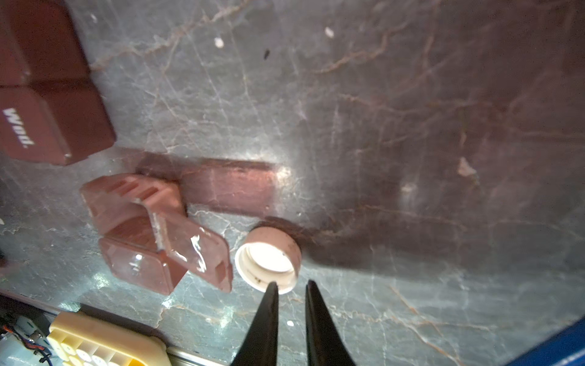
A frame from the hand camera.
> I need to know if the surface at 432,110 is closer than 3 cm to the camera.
No.
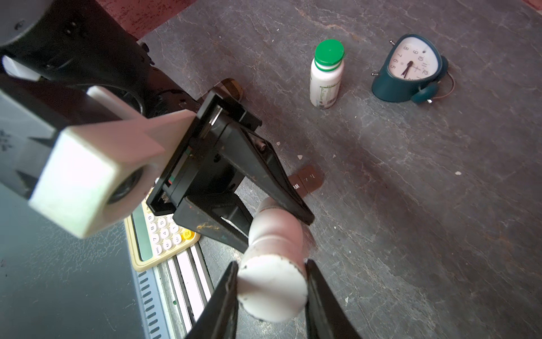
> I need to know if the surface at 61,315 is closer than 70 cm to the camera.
Yes.
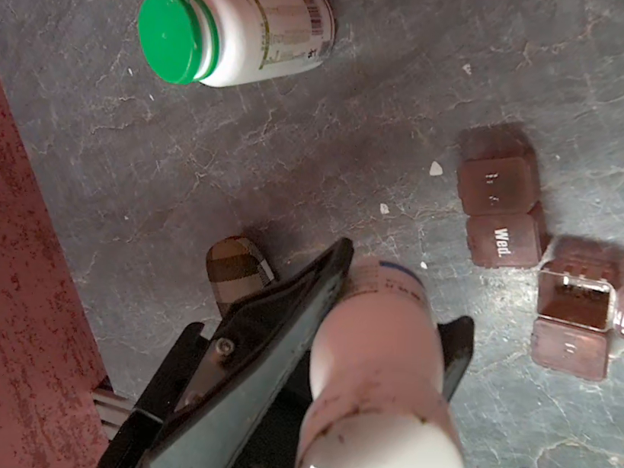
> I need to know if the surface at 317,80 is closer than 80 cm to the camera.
Yes.
